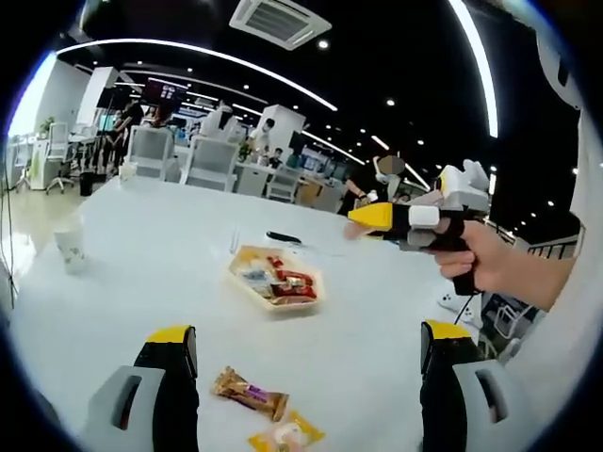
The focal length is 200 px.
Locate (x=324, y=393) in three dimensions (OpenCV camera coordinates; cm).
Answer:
(2.6, 21.3, 20.3)

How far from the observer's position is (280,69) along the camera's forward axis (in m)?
2.83

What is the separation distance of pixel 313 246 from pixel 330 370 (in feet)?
1.56

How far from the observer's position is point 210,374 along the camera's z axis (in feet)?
0.57

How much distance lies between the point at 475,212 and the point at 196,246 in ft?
1.71

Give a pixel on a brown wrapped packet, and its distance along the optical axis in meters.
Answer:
[250,394], 0.157 meters

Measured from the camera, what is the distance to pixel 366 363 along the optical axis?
0.27 meters

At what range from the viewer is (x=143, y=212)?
43.8 cm

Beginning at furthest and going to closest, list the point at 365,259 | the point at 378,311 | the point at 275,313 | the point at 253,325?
the point at 365,259
the point at 378,311
the point at 275,313
the point at 253,325

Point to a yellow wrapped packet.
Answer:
(283, 435)

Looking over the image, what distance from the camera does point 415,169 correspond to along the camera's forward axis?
5098mm

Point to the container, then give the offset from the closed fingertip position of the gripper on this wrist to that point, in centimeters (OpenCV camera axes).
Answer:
[237, 259], offset (-13.7, 0.4, 27.3)

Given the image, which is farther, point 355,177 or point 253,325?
point 355,177

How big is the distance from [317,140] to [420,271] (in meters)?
5.15

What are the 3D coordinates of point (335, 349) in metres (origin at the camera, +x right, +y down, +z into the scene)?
(0.051, 0.194, 0.290)

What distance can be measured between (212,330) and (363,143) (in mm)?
5763

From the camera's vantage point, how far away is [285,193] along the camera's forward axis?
127.54 inches

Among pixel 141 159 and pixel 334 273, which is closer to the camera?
pixel 334 273

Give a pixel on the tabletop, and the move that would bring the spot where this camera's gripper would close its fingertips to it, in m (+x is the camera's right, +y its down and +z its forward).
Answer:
(142,282), offset (-0.269, 0.032, 0.121)

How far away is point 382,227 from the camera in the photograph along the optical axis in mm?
195

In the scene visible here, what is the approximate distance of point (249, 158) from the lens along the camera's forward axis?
300.2 centimetres
